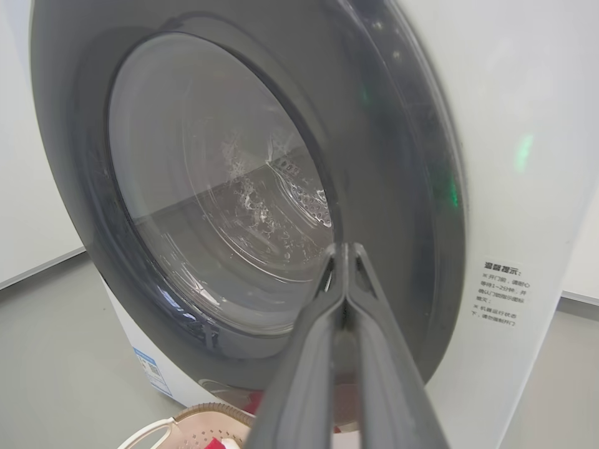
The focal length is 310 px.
Which is more close to camera, point 464,411 or point 115,143?

point 464,411

Quick one: point 171,299 or point 488,226, which is farther out from the camera?

point 171,299

How far from the camera would you say point 476,239 is?

15.8 cm

I'd like to know the distance between point 464,411 and point 115,143.

37.8 cm

How much farther away does point 501,381 sit than point 307,90?

3.4 cm

Work out how far point 488,226 is from point 501,381.

10.8 cm

